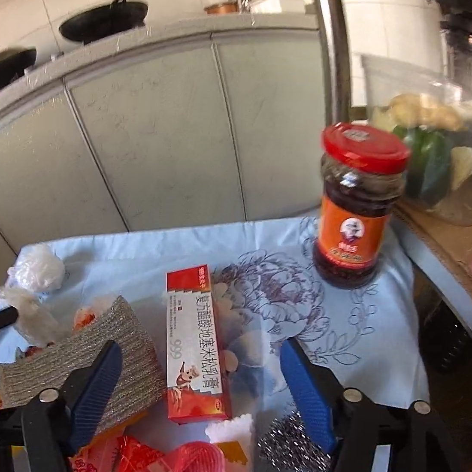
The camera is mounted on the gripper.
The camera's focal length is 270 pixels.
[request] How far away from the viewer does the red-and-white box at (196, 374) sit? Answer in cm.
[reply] 18.0 centimeters.
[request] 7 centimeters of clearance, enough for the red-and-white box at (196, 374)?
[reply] Yep.
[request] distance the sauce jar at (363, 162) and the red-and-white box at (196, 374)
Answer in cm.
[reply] 18.0 centimeters.
